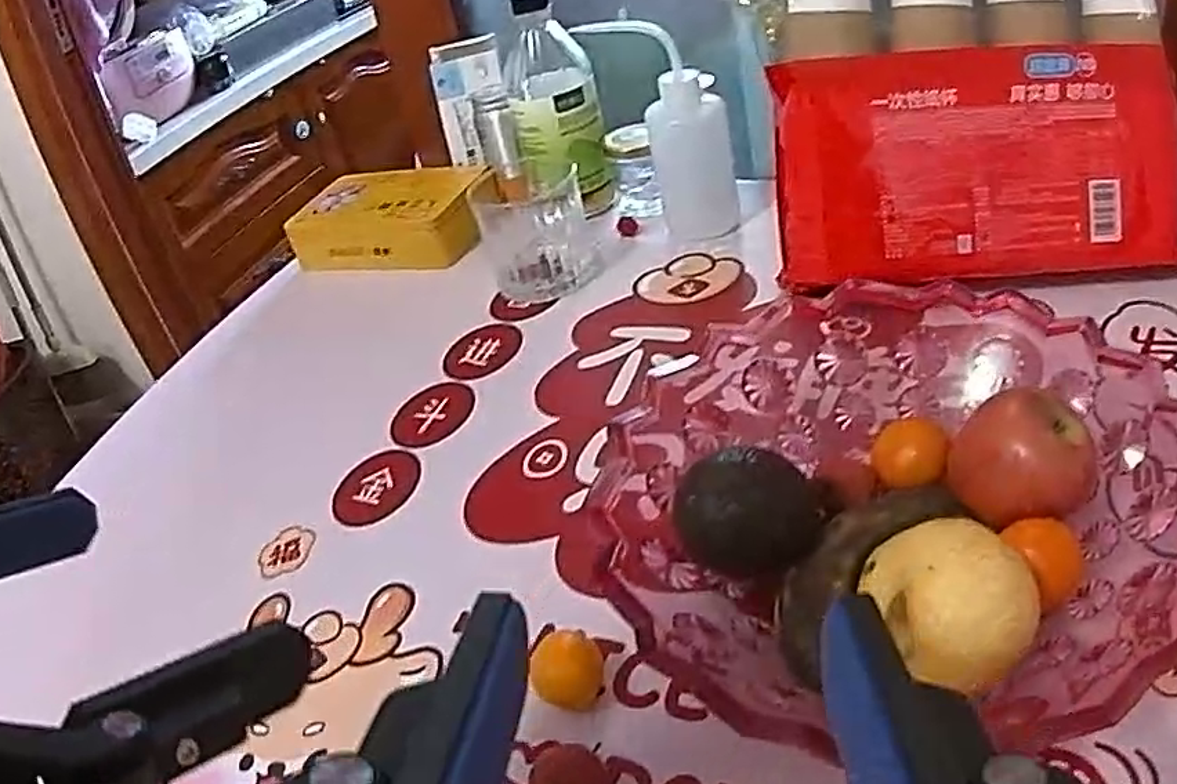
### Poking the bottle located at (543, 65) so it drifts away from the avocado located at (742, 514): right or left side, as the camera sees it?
right

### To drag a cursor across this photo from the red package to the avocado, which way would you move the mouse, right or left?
left

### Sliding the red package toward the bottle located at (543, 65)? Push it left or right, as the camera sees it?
left

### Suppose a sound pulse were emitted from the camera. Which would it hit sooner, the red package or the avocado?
the avocado

